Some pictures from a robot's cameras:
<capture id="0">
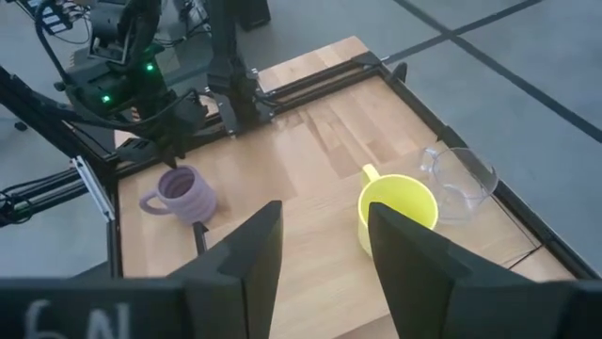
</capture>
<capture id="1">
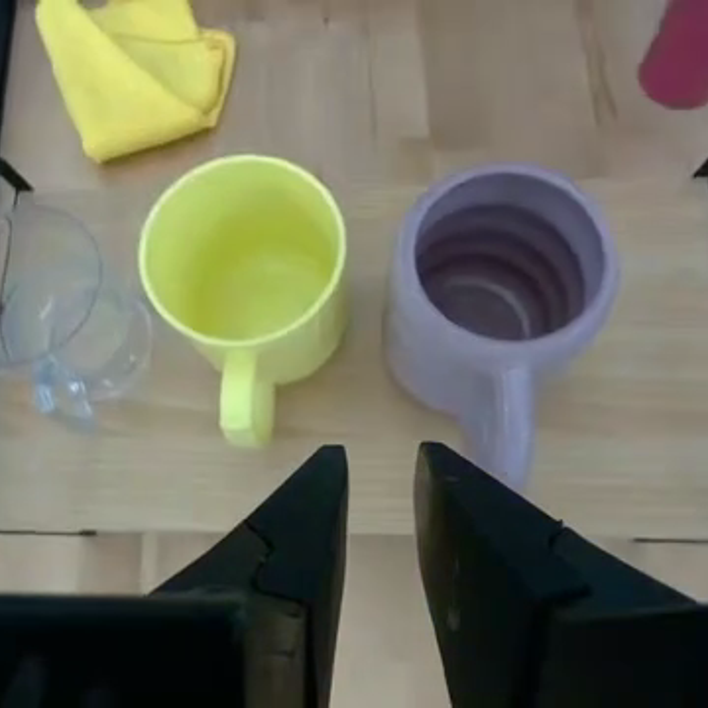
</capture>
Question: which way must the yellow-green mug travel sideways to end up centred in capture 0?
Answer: left

